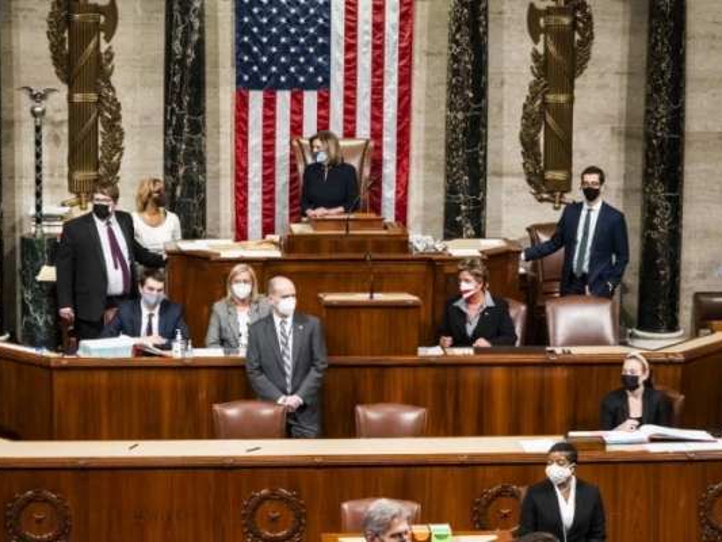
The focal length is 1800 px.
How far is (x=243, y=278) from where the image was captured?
1149 cm

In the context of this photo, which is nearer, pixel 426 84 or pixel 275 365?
pixel 275 365

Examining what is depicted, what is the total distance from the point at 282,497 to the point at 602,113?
310 inches

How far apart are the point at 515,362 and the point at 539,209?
532cm

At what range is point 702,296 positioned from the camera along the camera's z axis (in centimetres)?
1611

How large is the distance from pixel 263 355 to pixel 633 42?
6.78 meters

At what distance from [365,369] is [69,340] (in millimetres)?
3031

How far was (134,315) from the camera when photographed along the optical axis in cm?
1189

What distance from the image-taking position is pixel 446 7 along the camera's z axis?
1638 centimetres

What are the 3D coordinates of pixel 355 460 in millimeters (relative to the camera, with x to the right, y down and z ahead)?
(-29, 1008, 9627)

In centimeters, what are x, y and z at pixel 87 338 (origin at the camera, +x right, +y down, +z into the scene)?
(-197, 48, 1296)

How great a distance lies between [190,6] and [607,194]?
4.18m

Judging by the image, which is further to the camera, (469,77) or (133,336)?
(469,77)

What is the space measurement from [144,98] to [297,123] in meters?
1.43

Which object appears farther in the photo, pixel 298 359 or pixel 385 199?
pixel 385 199

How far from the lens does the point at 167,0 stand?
15674 millimetres

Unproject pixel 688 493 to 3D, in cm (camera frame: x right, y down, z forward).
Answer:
(179, 122, 989)

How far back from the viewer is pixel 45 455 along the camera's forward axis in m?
9.56

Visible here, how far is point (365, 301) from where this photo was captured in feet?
37.3

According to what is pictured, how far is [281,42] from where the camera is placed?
16019 mm

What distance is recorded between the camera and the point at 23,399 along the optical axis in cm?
1161
